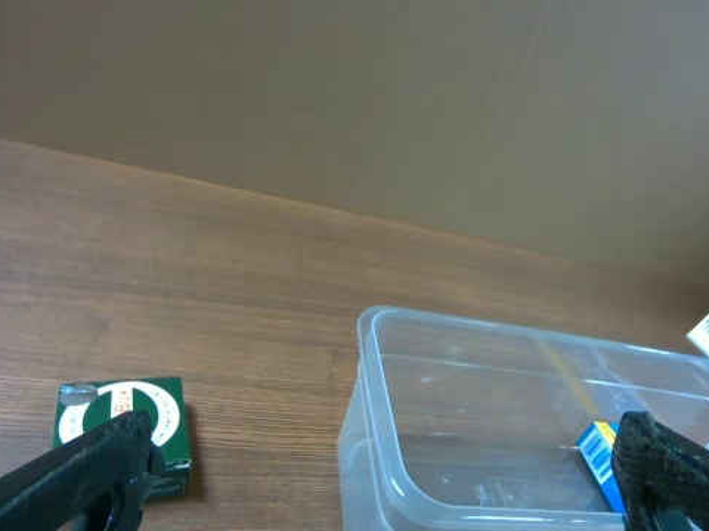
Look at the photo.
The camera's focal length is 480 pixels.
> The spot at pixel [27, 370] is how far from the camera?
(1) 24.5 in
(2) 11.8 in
2
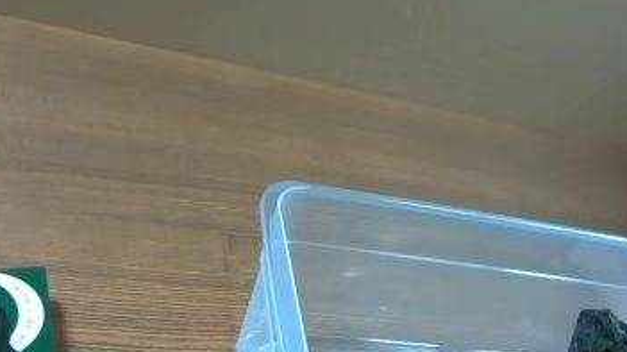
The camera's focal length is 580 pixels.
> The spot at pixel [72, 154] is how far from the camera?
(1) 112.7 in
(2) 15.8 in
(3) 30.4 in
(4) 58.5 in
2
